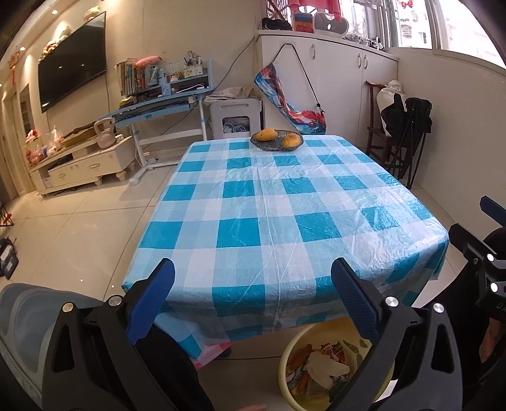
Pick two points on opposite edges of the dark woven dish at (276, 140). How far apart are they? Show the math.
Actual size ≈ 15.4 cm
Edge pixels: (249, 139), (304, 141)
Apparent size = √((304 - 249)² + (141 - 139)²) = 55 px
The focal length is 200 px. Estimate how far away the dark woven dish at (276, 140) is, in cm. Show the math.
Distance = focal length × actual size / apparent size = 200 × 15.4 / 55 = 56.0 cm
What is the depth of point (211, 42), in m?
1.12
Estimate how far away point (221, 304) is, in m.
0.19
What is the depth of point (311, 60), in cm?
105.9
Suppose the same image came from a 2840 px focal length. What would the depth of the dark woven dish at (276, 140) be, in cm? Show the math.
Distance = focal length × actual size / apparent size = 2840 × 15.4 / 55 = 795.2 cm
